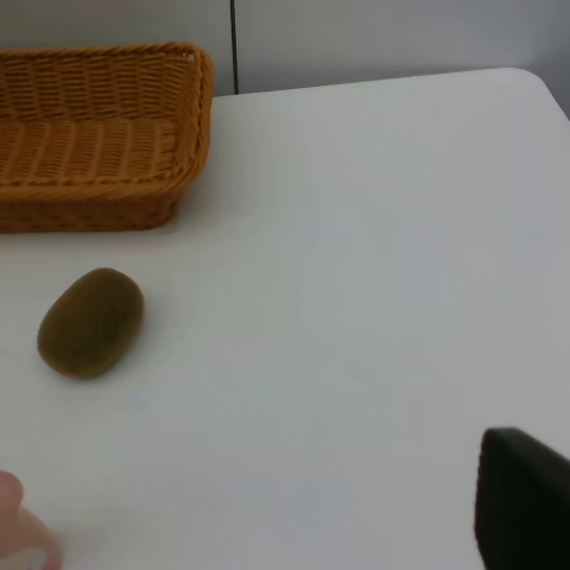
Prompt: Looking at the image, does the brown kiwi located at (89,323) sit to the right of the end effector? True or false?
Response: false

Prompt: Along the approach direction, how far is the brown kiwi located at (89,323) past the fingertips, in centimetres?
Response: 31.3 cm

